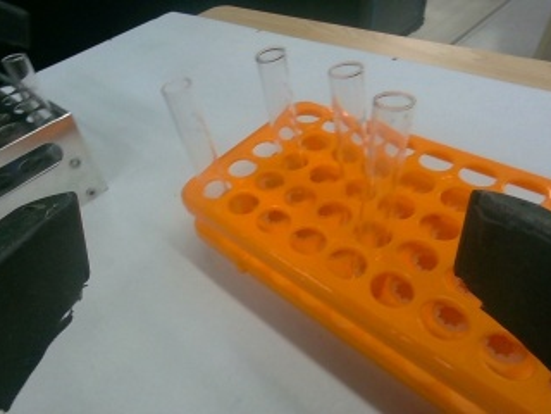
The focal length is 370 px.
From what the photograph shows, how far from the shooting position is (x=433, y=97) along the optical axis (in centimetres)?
35.4

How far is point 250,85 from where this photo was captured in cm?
40.4

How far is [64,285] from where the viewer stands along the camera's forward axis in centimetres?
7.2

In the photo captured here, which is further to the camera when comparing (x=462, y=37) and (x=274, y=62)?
(x=462, y=37)

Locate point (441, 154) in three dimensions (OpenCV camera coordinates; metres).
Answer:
(0.095, -0.030, 0.224)

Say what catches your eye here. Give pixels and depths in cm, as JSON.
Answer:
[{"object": "orange rack", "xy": [328, 259], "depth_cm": 17.8}]

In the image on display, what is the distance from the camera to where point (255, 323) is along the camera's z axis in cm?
21.0

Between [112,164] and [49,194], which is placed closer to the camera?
[49,194]

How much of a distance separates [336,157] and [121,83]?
33.1 centimetres

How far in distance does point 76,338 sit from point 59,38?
24.47 inches

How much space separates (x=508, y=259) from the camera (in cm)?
7.5

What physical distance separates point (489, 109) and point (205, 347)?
0.988 ft

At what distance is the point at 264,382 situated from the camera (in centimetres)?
18.7

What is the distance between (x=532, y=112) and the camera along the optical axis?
32.3 centimetres

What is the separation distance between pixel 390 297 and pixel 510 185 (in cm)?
10.6

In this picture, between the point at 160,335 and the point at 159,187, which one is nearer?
the point at 160,335

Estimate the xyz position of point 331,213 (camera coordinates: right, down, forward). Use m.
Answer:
(0.029, 0.003, 0.203)

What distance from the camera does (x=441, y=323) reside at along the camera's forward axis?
0.510 ft
